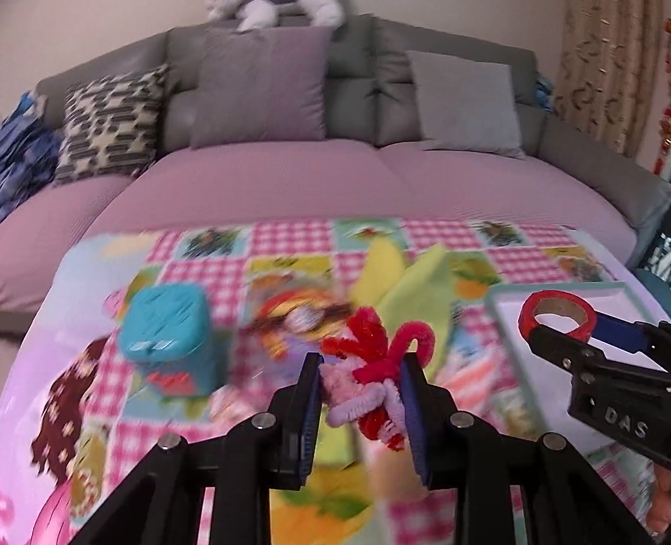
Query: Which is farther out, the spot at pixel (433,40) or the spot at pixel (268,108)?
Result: Of the spot at pixel (433,40) and the spot at pixel (268,108), the one sitting further away is the spot at pixel (433,40).
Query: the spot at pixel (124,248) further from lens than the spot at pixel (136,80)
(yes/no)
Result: No
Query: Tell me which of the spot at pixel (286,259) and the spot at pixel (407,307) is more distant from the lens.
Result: Of the spot at pixel (286,259) and the spot at pixel (407,307), the one farther from the camera is the spot at pixel (286,259).
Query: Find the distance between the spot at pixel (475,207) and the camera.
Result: From where the picture was taken, the spot at pixel (475,207) is about 62.9 cm away.
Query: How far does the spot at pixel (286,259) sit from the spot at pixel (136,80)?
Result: A straight line from the spot at pixel (136,80) to the spot at pixel (286,259) would be 89.3 cm long.
